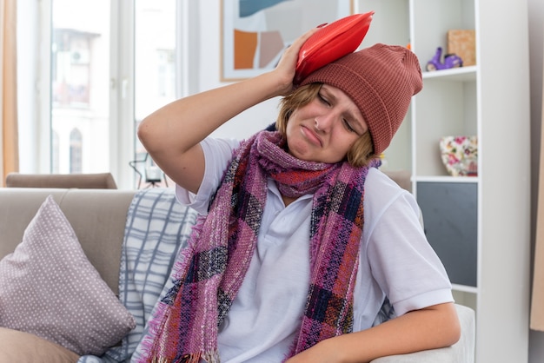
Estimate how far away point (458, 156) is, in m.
2.39
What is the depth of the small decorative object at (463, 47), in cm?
246.1
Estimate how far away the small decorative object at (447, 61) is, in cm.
245.9
